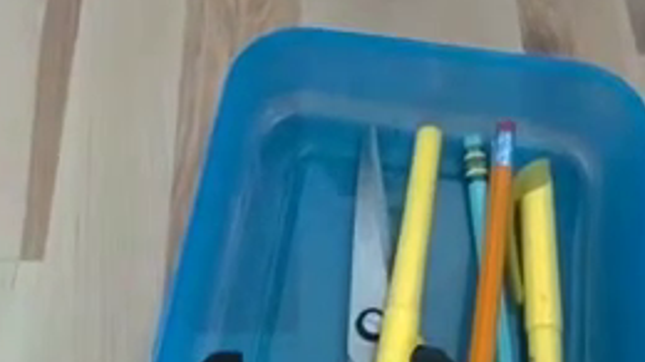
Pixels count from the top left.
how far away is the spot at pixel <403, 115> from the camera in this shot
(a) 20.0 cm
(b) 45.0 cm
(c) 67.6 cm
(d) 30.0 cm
(d)

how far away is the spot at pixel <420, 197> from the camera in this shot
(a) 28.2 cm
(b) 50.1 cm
(a)

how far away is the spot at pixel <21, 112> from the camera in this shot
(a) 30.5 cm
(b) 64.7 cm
(a)

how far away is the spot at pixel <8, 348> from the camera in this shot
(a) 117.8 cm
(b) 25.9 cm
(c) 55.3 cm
(b)

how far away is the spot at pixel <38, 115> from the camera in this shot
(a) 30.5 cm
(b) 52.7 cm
(a)

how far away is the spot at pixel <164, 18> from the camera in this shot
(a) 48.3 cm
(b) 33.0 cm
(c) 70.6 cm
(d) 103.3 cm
(b)

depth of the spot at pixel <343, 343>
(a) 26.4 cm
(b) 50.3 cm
(a)

